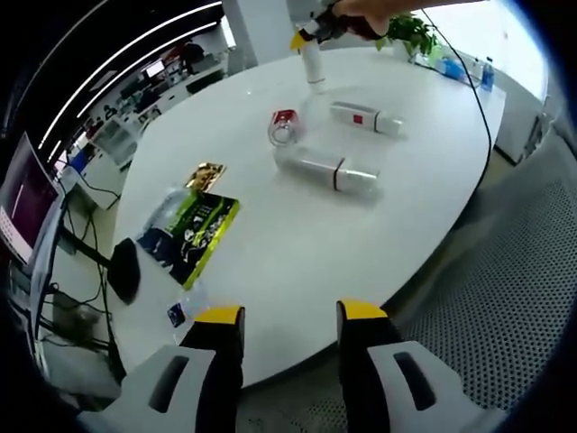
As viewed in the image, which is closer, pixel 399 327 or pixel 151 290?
pixel 399 327

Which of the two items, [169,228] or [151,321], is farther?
[169,228]

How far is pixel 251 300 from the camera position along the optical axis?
0.152m

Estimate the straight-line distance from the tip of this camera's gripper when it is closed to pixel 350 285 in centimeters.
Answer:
5.4

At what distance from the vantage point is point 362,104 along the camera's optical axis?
0.311 meters

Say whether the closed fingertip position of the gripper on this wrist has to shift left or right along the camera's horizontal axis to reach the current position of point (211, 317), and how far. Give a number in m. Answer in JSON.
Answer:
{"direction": "left", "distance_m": 0.041}

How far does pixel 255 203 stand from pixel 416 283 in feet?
0.604

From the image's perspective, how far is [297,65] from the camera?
0.649 m

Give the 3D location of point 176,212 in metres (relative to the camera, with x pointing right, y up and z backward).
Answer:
(-0.162, 0.006, -0.232)

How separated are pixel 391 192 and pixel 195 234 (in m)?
0.226

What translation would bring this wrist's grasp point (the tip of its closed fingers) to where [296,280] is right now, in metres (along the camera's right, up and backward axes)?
(0.006, -0.003, -0.031)

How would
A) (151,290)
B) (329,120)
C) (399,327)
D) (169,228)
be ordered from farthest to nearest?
(329,120) > (169,228) > (151,290) > (399,327)

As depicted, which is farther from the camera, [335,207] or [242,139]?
[242,139]

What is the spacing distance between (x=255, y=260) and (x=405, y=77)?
69.5cm

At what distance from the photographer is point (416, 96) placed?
0.318 m

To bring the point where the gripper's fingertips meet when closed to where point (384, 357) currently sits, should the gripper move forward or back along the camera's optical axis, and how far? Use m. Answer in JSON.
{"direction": "back", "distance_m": 0.074}

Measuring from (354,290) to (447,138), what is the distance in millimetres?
294

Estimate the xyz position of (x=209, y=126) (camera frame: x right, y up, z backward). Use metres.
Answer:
(-0.195, 0.213, -0.387)

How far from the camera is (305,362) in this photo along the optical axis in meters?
0.115

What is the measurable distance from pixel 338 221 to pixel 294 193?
60 mm

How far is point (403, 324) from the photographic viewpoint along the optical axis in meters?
0.115

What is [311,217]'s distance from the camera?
188 millimetres

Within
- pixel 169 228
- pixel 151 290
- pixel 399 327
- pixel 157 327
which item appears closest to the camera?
pixel 399 327

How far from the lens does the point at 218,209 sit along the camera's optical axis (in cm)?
21.7

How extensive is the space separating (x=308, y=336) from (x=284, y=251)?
0.079 meters

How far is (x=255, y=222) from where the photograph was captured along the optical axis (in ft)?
0.652

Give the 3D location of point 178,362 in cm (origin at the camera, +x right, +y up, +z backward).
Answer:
(-4.3, -5.5, -4.7)
